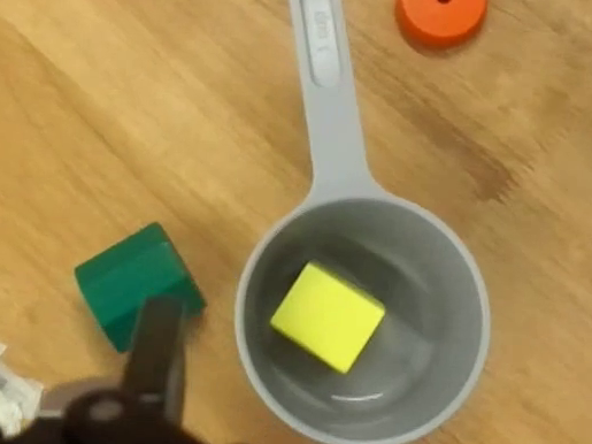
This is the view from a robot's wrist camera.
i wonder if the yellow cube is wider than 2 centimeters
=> Yes.
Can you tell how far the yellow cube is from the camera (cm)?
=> 30.8 centimeters.
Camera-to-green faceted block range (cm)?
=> 30.8 centimeters.
